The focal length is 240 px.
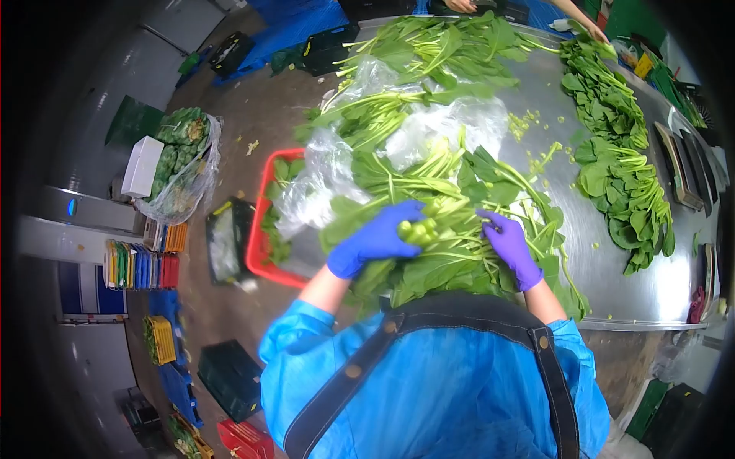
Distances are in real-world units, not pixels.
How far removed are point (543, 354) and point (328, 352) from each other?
23.5 cm

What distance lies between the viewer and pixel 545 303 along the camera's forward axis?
328mm

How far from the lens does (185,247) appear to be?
2.07m

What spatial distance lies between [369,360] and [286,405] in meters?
0.09

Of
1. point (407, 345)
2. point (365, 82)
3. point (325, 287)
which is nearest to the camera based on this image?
point (407, 345)

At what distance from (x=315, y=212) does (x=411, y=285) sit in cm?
30.3

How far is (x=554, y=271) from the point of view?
1.372ft

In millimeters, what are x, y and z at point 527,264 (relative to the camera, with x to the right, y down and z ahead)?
(257, 34, 346)

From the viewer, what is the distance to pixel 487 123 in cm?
49.5

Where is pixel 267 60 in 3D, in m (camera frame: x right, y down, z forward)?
(-1.170, -1.965, 1.725)

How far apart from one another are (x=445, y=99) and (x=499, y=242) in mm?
439

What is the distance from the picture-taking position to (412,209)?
0.36 m

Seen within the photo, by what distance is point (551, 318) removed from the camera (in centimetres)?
32.2

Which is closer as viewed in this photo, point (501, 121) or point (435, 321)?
point (435, 321)

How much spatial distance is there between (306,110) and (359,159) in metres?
1.38

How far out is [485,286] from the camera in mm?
479

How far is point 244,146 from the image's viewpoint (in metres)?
1.78

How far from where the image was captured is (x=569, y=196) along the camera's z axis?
17.83 inches

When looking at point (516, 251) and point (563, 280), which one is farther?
point (563, 280)

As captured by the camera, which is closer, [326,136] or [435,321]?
[435,321]

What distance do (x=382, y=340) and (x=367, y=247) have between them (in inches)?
5.51

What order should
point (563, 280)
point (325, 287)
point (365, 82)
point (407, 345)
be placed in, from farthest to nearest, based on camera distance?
point (365, 82) → point (563, 280) → point (325, 287) → point (407, 345)

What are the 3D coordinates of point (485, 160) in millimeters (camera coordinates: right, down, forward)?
(266, -209, 515)
